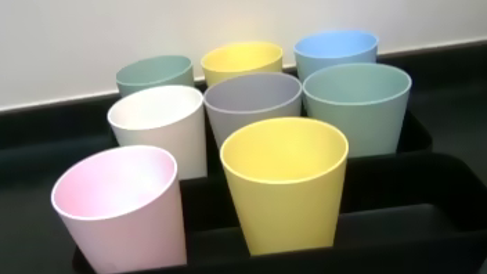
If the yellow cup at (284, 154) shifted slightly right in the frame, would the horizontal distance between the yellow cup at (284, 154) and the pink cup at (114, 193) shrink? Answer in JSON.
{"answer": "no"}

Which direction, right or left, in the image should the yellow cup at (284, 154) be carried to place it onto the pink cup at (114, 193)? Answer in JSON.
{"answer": "left"}

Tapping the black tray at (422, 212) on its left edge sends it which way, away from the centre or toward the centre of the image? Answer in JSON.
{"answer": "away from the centre"}

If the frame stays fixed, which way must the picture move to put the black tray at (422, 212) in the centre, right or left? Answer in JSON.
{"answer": "left"}

